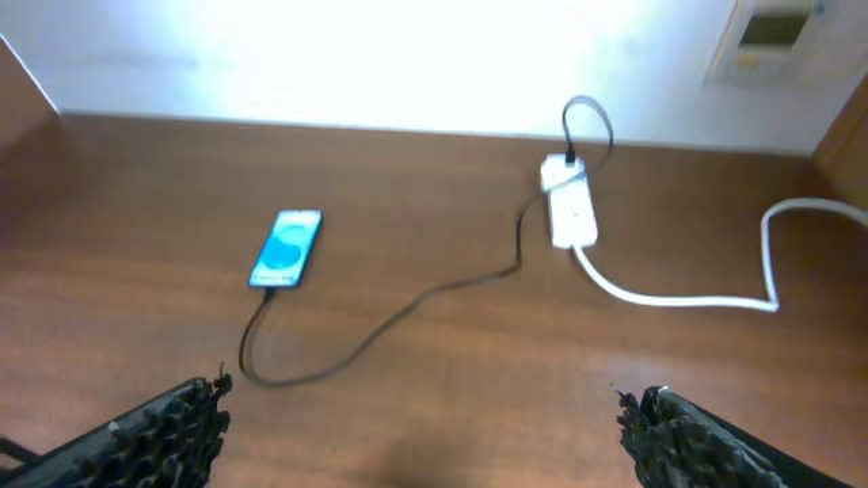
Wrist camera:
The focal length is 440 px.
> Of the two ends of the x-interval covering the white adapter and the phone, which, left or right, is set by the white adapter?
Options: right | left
right
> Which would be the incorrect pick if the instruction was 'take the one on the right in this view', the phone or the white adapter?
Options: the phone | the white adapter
the phone
